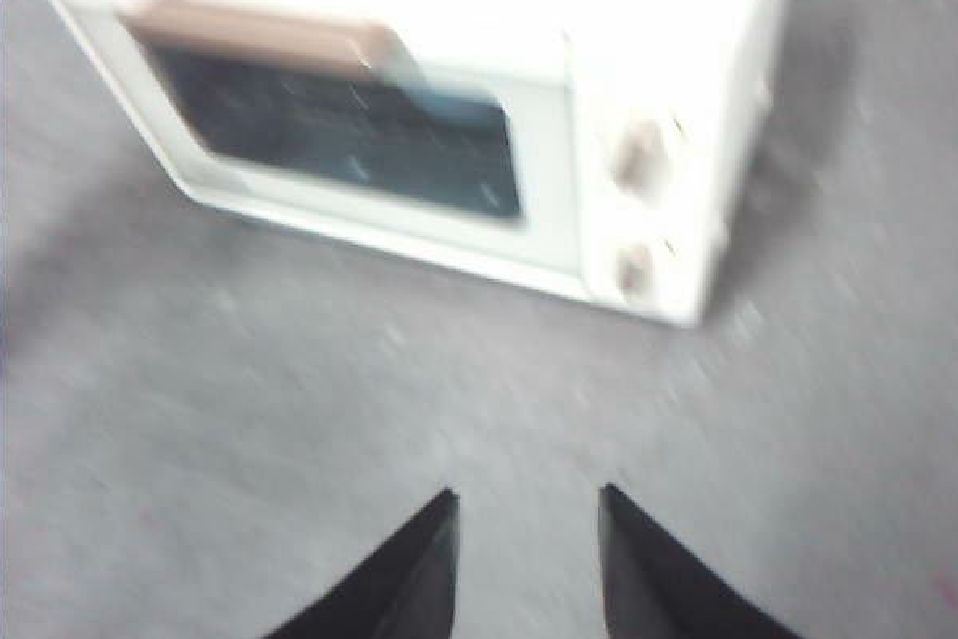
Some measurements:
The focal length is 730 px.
To bring the tool in line with the oven at x=483, y=128, nudge it left.
In the pointing direction, the distance still to close between the jaws and the oven at x=483, y=128 is 264 mm.
From the wrist cam's viewpoint, getting the tool on the oven at x=483, y=128 means going up.
